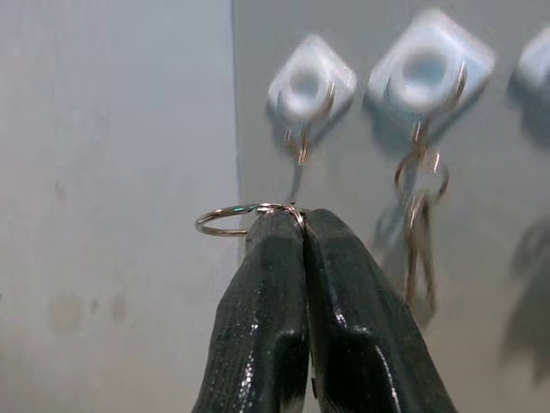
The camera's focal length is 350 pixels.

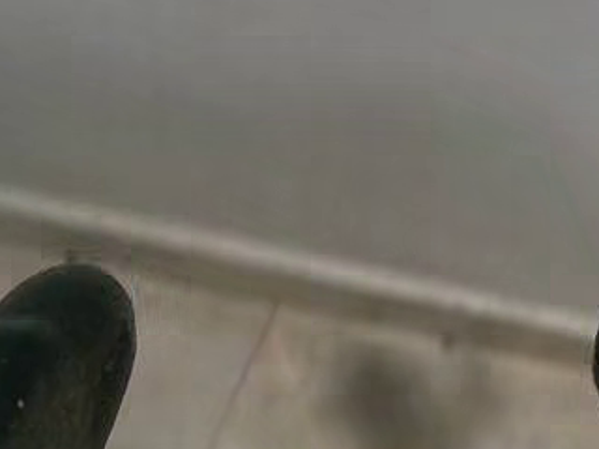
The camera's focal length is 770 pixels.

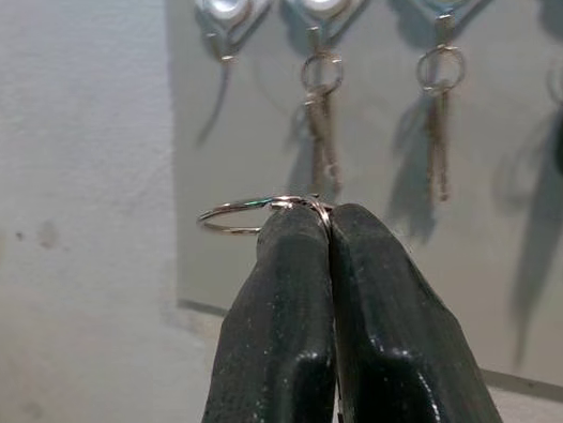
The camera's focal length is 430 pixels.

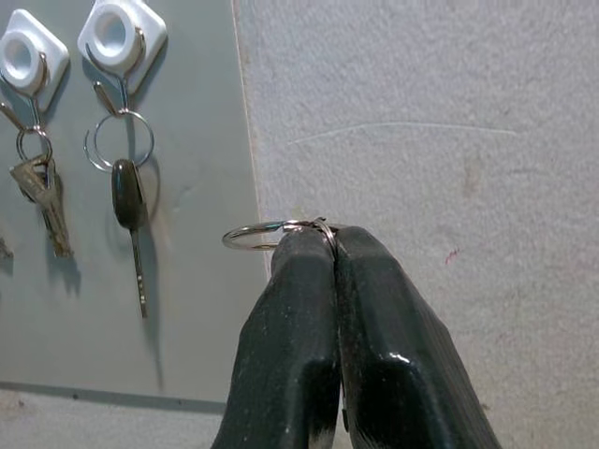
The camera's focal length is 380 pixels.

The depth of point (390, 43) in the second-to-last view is 214 millimetres.
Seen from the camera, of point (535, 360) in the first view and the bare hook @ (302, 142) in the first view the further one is the bare hook @ (302, 142) in the first view.
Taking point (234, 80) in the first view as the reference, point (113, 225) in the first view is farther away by 95 millimetres.
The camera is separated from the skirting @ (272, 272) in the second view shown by 711 millimetres.
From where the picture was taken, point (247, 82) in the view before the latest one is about 257 millimetres away.
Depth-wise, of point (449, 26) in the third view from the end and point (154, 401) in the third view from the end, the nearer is point (449, 26) in the third view from the end.
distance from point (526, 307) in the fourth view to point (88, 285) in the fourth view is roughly 234 millimetres
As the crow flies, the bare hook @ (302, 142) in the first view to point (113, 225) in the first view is 214 millimetres.
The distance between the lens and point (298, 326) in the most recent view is 60 millimetres.
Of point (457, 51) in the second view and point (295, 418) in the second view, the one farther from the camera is point (295, 418) in the second view.
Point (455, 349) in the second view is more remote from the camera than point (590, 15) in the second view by 366 millimetres.
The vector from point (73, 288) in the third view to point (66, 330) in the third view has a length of 46 millimetres.
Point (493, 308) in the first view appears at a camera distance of 155 millimetres.
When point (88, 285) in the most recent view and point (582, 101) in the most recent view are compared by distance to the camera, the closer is point (582, 101) in the most recent view.
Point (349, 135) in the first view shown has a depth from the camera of 185 millimetres.
